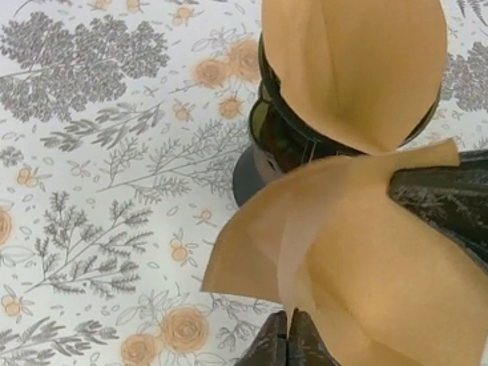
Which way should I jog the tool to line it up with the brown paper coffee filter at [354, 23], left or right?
Confirmed: right.
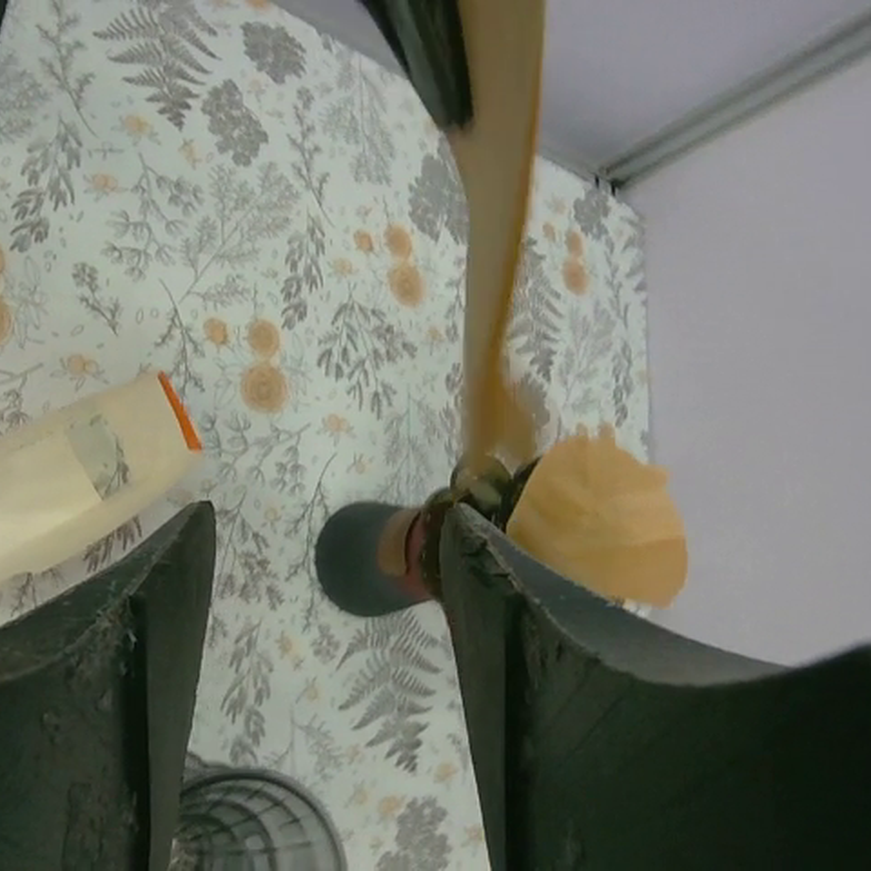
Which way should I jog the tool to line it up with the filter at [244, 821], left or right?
Confirmed: left.
